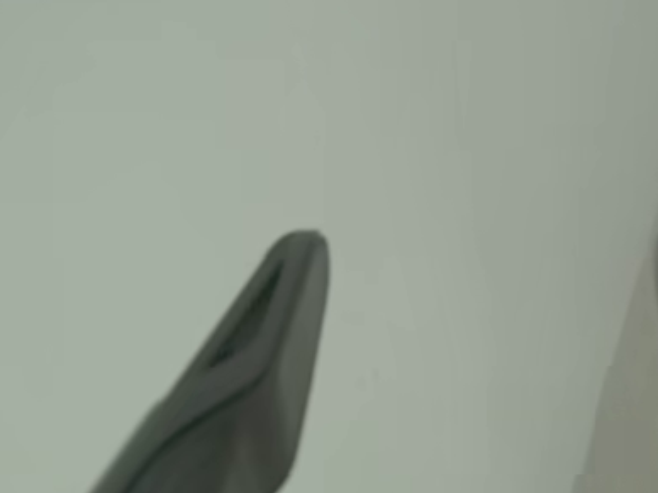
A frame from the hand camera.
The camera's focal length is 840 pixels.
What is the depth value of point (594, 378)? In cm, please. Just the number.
78.8
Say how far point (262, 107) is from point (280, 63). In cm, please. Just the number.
4.2
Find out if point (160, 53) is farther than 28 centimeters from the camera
yes
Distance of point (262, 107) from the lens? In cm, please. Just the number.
67.8
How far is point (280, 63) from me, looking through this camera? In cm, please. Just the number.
65.5
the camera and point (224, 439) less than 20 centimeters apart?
yes
